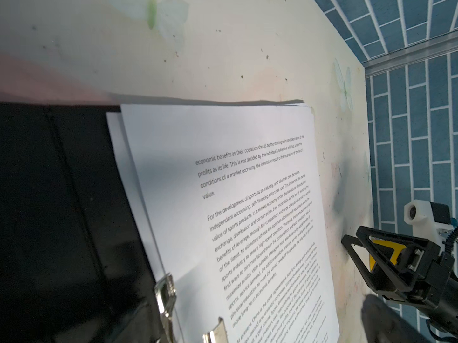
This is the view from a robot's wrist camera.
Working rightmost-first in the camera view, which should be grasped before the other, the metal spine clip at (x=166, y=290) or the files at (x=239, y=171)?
The files
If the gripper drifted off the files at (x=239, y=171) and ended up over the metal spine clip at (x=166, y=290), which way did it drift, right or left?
Left
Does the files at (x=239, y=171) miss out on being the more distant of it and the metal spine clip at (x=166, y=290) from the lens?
No
